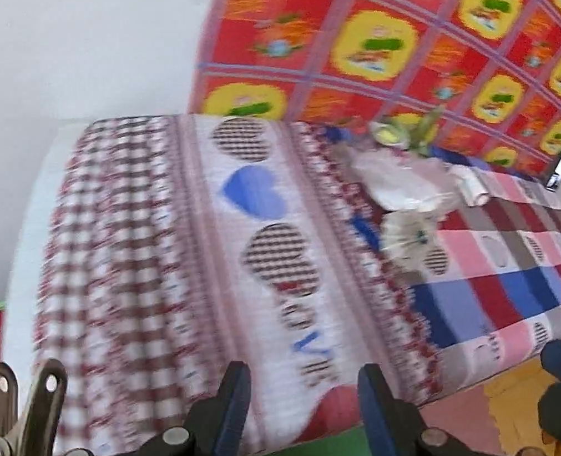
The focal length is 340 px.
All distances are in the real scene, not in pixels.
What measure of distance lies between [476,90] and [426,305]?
1.374ft

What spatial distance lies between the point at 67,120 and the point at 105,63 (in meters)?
0.101

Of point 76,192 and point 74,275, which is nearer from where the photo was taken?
point 74,275

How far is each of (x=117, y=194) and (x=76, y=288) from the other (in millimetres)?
113

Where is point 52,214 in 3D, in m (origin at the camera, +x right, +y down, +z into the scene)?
(-0.233, -0.023, 0.293)

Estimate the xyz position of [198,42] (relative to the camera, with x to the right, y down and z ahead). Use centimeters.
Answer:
(-10.1, -22.9, 36.3)

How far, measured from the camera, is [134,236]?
11.90 inches

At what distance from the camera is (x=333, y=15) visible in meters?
0.365

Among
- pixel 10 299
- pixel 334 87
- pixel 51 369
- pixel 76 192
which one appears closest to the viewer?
pixel 51 369

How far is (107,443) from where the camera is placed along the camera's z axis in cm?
18.4

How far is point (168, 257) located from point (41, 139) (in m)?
0.307

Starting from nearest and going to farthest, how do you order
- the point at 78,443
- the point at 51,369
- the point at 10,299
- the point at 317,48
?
1. the point at 51,369
2. the point at 78,443
3. the point at 10,299
4. the point at 317,48

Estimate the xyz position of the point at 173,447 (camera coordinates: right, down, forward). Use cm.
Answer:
(-2.7, 5.2, 6.7)

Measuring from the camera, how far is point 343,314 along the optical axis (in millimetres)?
308

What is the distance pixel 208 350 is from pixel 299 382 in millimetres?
78

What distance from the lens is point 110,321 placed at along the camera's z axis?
0.804 ft

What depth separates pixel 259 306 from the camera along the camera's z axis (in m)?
0.291

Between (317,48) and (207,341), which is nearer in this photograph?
(207,341)

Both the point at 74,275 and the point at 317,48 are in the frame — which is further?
the point at 317,48

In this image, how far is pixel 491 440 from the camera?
98.5cm

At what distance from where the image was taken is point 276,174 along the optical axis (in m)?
0.410

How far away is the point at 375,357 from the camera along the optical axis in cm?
28.4

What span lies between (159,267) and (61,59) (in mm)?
300
